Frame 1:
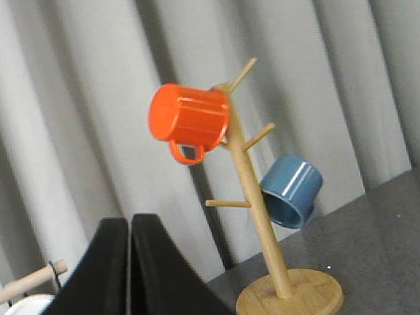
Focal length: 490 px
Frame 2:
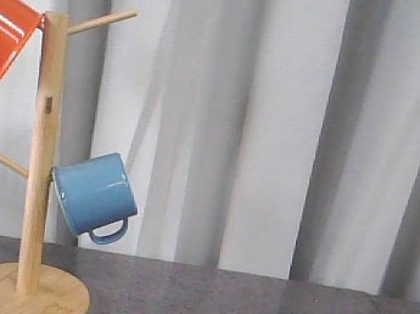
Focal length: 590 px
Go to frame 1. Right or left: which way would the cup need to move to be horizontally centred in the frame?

left

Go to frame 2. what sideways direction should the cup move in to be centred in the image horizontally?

right

